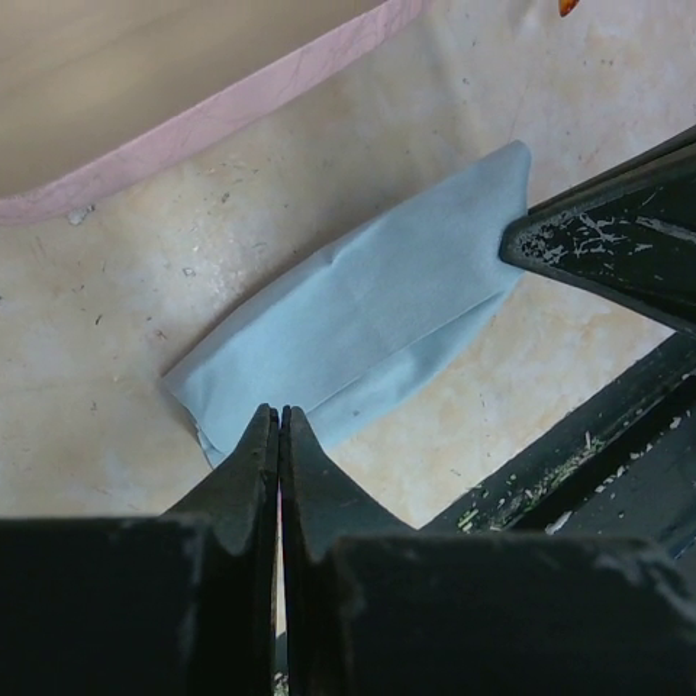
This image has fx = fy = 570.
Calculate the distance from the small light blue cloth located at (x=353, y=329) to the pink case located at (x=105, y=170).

It's about 9.4 cm.

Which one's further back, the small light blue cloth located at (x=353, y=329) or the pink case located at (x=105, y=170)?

The small light blue cloth, by depth.

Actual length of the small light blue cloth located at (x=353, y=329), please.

I'd guess 11.1 cm.

